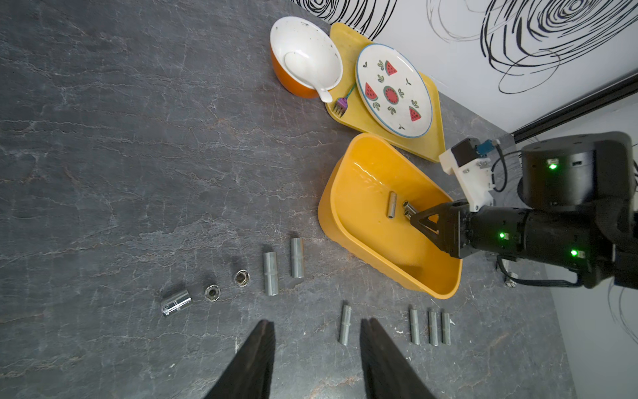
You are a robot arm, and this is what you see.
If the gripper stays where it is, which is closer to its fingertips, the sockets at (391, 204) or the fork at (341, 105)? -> The sockets
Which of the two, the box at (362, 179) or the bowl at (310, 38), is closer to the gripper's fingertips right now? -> The box
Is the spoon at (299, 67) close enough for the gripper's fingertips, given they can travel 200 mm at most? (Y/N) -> N
